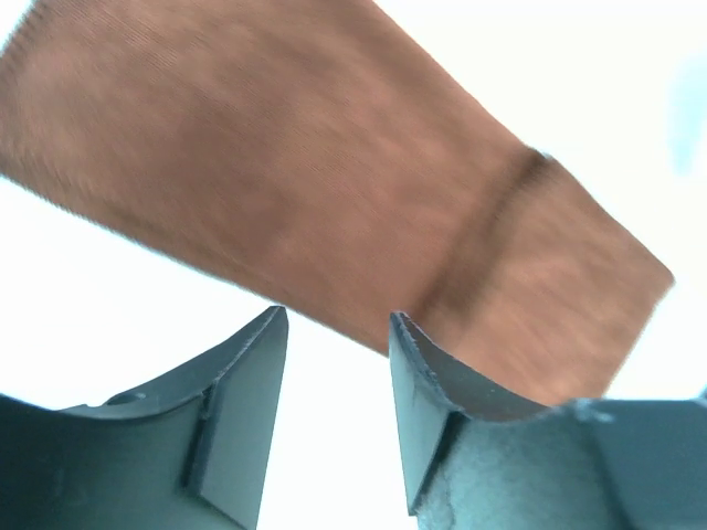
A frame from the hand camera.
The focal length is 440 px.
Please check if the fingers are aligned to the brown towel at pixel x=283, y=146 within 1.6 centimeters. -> no
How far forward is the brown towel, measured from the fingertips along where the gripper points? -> 10.2 centimeters.
